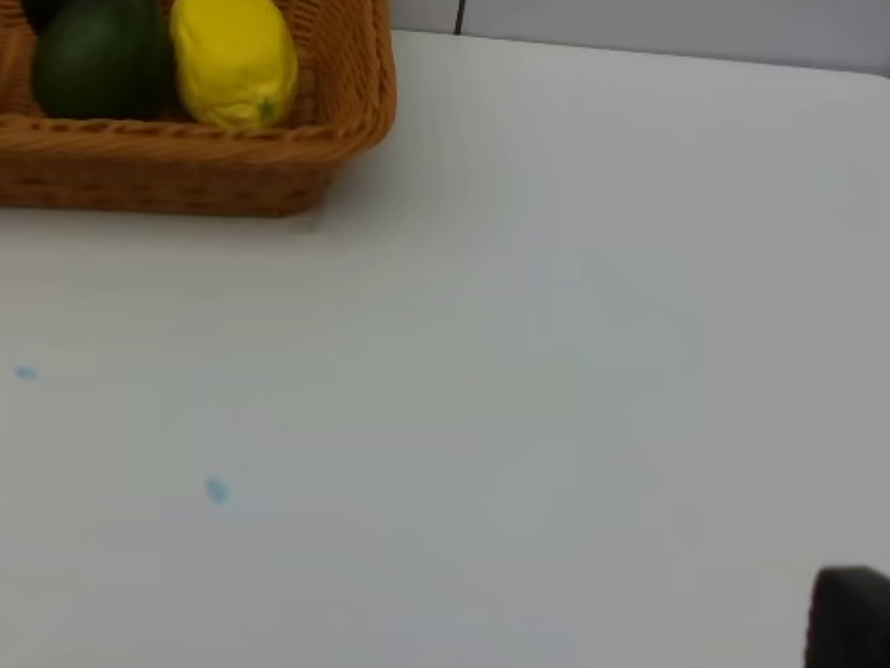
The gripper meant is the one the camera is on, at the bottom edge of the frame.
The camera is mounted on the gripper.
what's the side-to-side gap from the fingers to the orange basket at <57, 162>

left: 12.9 cm

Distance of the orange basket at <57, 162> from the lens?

about 51.4 cm

